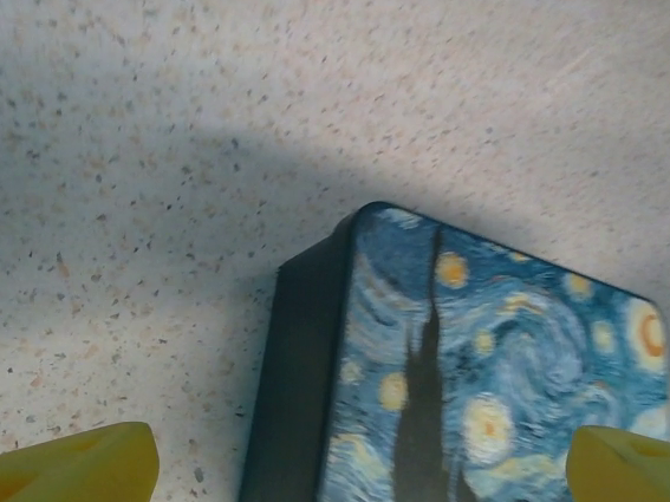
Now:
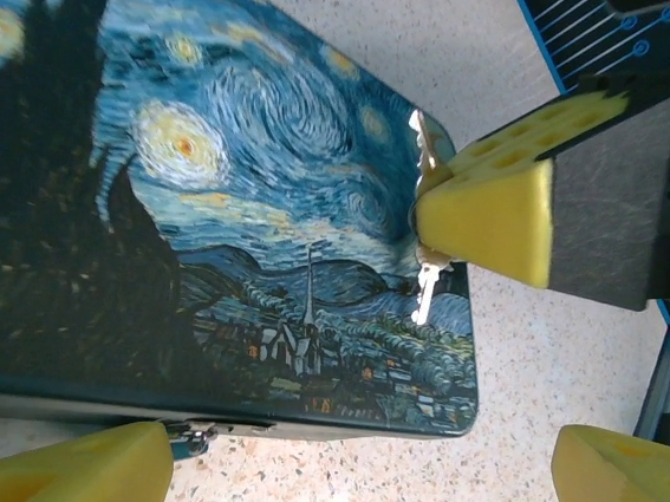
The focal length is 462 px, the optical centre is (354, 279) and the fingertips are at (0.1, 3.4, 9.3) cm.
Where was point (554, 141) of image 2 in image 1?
out of view
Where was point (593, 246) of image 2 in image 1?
out of view
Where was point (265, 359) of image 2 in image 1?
out of view
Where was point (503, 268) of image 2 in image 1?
out of view
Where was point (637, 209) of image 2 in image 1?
out of view
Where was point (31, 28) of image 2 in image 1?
[409, 378]
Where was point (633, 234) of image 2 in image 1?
out of view
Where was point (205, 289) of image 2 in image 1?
out of view
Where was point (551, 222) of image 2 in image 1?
out of view
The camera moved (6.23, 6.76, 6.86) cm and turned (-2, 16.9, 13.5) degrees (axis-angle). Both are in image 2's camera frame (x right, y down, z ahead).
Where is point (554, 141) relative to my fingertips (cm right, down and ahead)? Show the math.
Same point in image 1: out of view, so can't triangulate
Estimated depth: about 12.5 cm
Right of the camera = (x - centre x) * depth / focal length = (554 - 354) * 12.5 / 462 = 5.4 cm
Down from the camera = (y - centre y) * depth / focal length = (141 - 279) * 12.5 / 462 = -3.7 cm
Offset = (right, down, depth) - fingertips = (5.4, -3.7, 12.5) - (0.1, 3.4, 9.3) = (5.3, -7.1, 3.2) cm
Is that point where the fingertips would close? no
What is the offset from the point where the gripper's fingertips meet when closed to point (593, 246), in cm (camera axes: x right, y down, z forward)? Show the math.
Same point in image 1: out of view, so can't triangulate
Estimated depth: about 12.1 cm
Right of the camera = (x - centre x) * depth / focal length = (593 - 354) * 12.1 / 462 = 6.3 cm
Down from the camera = (y - centre y) * depth / focal length = (246 - 279) * 12.1 / 462 = -0.9 cm
Offset = (right, down, depth) - fingertips = (6.3, -0.9, 12.1) - (0.1, 3.4, 9.3) = (6.2, -4.3, 2.8) cm
Is that point where the fingertips would close? no
